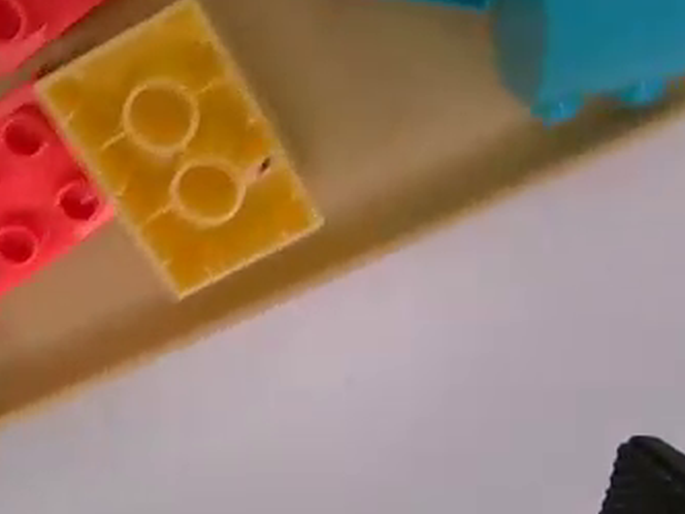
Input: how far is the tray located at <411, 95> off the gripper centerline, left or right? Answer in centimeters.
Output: 3.0 cm right
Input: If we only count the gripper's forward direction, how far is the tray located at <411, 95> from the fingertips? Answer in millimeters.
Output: 87 mm
